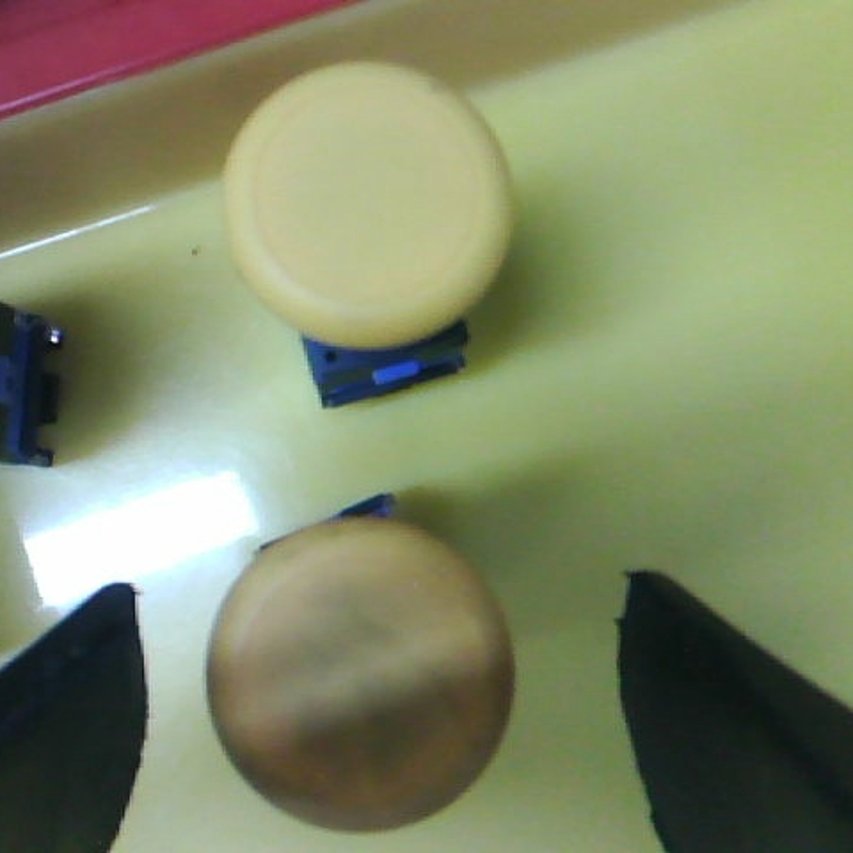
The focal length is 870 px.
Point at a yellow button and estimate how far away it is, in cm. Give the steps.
Position in the image: (368, 194)
Edges: (356, 62), (380, 347)
Size in pixels = √((380 − 356)² + (347 − 62)²) = 286 px
True size ≈ 3.8 cm
Depth = focal length × true size ÷ size in pixels = 870 × 3.8 ÷ 286 = 11.6 cm
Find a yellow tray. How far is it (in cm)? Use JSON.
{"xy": [702, 395], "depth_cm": 18.9}
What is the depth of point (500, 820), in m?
0.178
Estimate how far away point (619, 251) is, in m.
0.193
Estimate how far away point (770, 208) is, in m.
0.195
